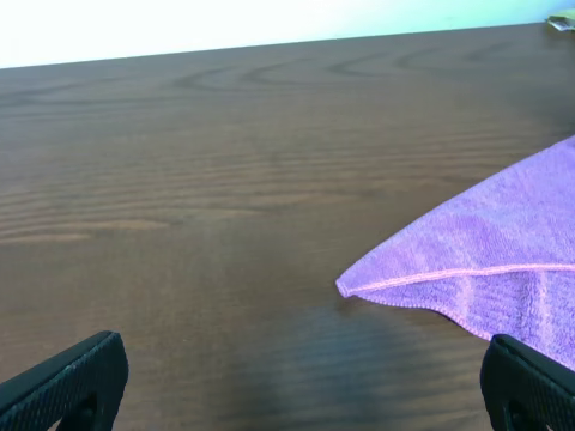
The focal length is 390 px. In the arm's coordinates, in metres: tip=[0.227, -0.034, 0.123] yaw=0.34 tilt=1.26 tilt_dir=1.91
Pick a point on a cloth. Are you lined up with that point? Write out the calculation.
Cloth: at (542, 258)
Where the gripper would land if it went straight down: below the image
Offset right in the image ≈ 0.175 m
Offset up in the image ≈ 0.136 m
Image right, in the arm's axes = (cos(yaw), sin(yaw)) = (cos(0.34), sin(0.34)) = (0.943, 0.333)
Image up, in the arm's axes = (-sin(yaw), cos(yaw)) = (-0.333, 0.943)
Move = offset right × image right + offset up × image up = 0.175 × (0.943, 0.333) + 0.136 × (-0.333, 0.943) = (0.120, 0.187) m
New position = tip + move = (0.227, -0.034) + (0.120, 0.187) = (0.347, 0.153) m
Distance to move = √(0.120² + 0.187²) = 0.222 m
Lined up (within 0.02 m)? 0.222 ≥ 0.02, so no
